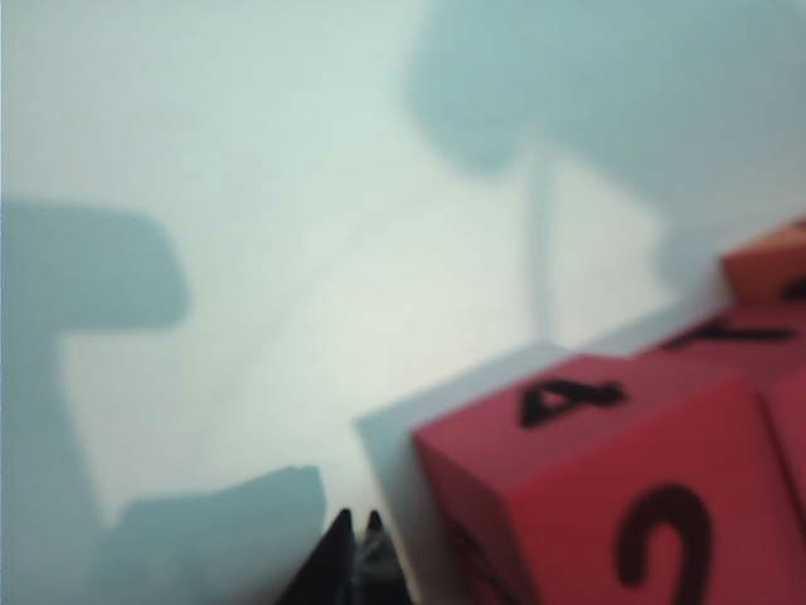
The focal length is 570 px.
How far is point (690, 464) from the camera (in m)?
0.10
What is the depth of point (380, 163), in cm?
13.5
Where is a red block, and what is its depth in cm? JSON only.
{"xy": [620, 482], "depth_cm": 9.3}
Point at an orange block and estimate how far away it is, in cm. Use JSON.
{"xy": [765, 270], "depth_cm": 15.0}
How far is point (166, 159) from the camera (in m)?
0.12
